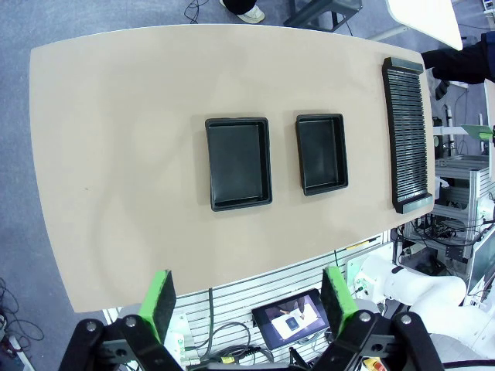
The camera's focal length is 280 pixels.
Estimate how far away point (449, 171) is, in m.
1.50
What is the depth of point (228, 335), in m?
0.82
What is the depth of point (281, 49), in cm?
60.9
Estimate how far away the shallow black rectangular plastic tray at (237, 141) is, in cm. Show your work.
Physical size ≈ 18.8 cm
Edges: (236, 118), (241, 207)
Size in the image = sqrt((241 - 236)^2 + (207 - 118)^2) = 89 px
Distance from the camera = focal length * physical size / size in the image = 280 * 18.8 / 89 = 59.1 cm
